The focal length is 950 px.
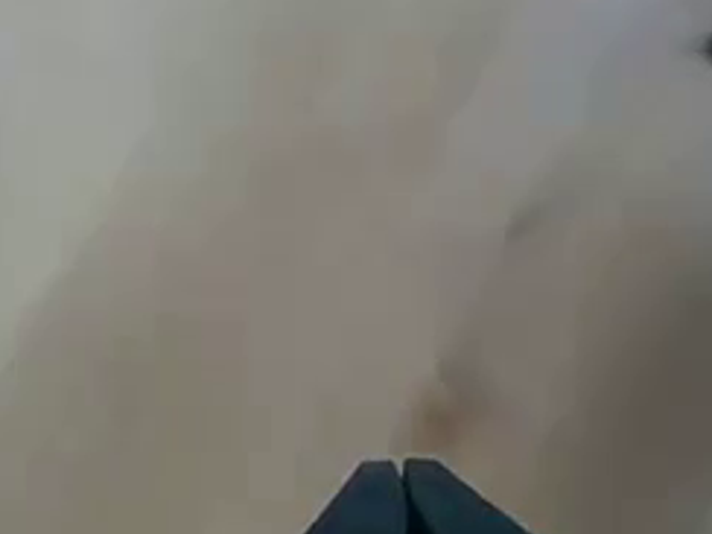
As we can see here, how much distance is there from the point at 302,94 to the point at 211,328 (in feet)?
0.316

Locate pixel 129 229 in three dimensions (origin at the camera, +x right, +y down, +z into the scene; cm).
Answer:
(-8.3, -1.4, 34.3)

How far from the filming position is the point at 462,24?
1.288 feet

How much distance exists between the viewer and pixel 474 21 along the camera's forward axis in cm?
39.4

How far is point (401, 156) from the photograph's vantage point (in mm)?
380

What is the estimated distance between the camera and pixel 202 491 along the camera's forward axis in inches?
13.61

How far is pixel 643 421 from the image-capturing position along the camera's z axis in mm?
412

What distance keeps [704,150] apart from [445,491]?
37.2cm

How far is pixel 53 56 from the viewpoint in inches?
13.29

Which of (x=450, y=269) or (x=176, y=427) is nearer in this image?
(x=176, y=427)

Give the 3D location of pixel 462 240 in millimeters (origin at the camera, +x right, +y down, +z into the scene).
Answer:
(42, -10, 387)

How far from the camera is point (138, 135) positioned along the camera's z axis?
34.6 cm

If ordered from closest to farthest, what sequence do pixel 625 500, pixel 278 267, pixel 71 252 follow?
1. pixel 71 252
2. pixel 278 267
3. pixel 625 500

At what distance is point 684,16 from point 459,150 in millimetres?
126

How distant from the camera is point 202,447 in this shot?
0.347 meters

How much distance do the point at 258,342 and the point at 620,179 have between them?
6.82 inches

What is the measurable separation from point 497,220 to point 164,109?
0.141 m

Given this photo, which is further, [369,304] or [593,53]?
[593,53]

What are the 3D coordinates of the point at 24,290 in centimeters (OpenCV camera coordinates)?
(-11.8, 0.8, 32.9)

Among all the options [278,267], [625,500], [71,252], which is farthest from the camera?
[625,500]

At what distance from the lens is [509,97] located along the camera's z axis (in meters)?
0.398

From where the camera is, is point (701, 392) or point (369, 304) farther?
point (701, 392)

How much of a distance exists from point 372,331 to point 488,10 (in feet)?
0.460
